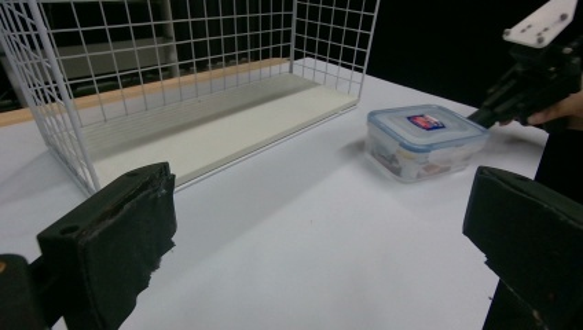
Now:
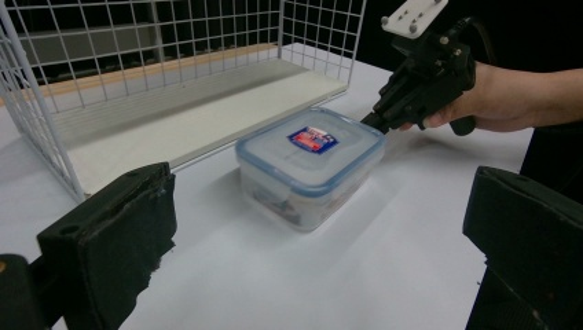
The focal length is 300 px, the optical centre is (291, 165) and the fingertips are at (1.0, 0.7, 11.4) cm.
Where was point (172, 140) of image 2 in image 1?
[190, 153]
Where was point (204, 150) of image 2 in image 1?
[220, 163]
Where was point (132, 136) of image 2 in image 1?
[152, 149]
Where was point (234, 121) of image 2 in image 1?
[250, 134]
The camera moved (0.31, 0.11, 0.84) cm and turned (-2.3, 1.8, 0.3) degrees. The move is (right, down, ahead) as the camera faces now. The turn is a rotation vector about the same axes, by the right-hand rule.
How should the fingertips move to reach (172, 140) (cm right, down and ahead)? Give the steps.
Match in image 1: (190, 153)
Lens distortion: small
With the camera's turn undone = (190, 153) rotated by (2.3, -1.8, -0.3) degrees = (179, 141)
Shift in x = 179 - 172 = 7 px, too small to triangulate
Depth ≈ 30.6 cm
Right of the camera = (x - centre x) × depth / focal length = (172 - 291) × 30.6 / 300 = -12.1 cm
Down from the camera = (y - centre y) × depth / focal length = (140 - 165) × 30.6 / 300 = -2.5 cm
From the fingertips = (right, down, depth) - fingertips = (-12.1, -2.5, 30.6) - (1.0, 0.7, 11.4) = (-13.1, -3.2, 19.2) cm
Between the fingers? no
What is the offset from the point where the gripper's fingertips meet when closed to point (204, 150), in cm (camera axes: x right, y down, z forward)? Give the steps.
Match in image 1: (220, 163)
Lens distortion: small
With the camera's turn undone = (220, 163) rotated by (2.3, -1.8, -0.3) degrees = (210, 151)
Shift in x = 210 - 204 = 6 px, too small to triangulate
Depth ≈ 30.7 cm
Right of the camera = (x - centre x) × depth / focal length = (204 - 291) × 30.7 / 300 = -8.9 cm
Down from the camera = (y - centre y) × depth / focal length = (150 - 165) × 30.7 / 300 = -1.5 cm
From the fingertips = (right, down, depth) - fingertips = (-8.9, -1.5, 30.7) - (1.0, 0.7, 11.4) = (-9.9, -2.2, 19.3) cm
Between the fingers? no
